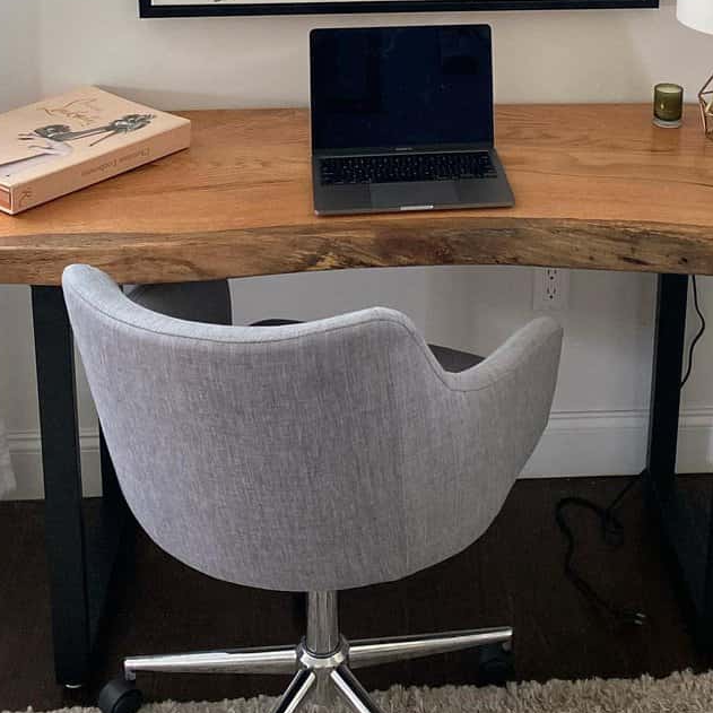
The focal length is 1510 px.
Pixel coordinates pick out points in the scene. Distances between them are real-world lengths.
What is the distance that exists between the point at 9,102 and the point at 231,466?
109 cm

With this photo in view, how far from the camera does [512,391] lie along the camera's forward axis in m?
1.88

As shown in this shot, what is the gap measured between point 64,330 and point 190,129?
44 cm

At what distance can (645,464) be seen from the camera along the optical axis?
9.57ft

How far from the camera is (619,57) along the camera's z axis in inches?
102

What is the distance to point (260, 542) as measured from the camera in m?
1.84

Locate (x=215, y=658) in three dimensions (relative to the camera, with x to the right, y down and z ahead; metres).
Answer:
(-0.21, 0.45, 2.27)

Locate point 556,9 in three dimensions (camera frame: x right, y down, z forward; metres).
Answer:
(0.34, -0.58, 2.53)

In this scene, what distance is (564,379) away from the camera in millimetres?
2864

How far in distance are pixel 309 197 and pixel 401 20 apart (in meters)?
0.50

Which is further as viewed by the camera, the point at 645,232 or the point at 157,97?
the point at 157,97

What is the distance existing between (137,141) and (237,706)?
874mm

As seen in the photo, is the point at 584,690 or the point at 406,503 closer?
the point at 406,503

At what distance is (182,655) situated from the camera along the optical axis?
229 cm

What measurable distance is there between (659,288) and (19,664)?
1267 millimetres

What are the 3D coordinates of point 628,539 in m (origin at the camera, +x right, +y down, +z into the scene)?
(0.50, 0.33, 2.75)

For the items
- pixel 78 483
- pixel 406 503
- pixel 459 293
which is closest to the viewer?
pixel 406 503

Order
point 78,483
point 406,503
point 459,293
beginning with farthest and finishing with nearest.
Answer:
point 459,293, point 78,483, point 406,503

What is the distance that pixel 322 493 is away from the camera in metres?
1.78

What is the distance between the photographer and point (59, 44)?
254 centimetres

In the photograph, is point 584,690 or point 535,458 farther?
point 535,458

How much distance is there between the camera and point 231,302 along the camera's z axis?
2.60 meters

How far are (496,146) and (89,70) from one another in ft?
2.34
